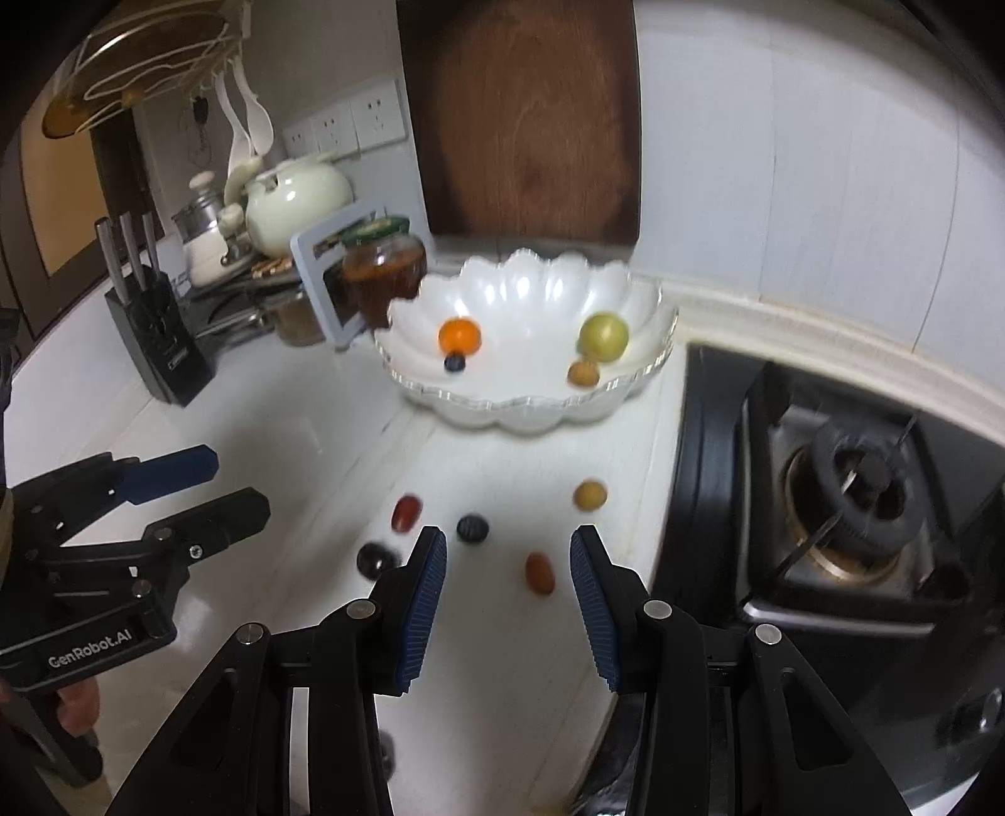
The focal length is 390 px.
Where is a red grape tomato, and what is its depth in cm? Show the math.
Pixel: (406, 512)
Edges: (399, 533), (414, 494)
Size in the image = √((414 - 399)² + (533 - 494)²) = 42 px
Actual size ≈ 3.0 cm
Depth = focal length × actual size / size in the image = 390 × 3.0 / 42 = 27.9 cm
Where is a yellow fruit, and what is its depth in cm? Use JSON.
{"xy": [589, 494], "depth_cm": 25.7}
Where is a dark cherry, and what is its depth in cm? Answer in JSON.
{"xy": [375, 557], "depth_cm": 23.4}
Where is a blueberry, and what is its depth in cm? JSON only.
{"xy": [472, 528], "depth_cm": 25.4}
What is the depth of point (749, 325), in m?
0.387
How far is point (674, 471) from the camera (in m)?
0.280
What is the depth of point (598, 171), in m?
0.326
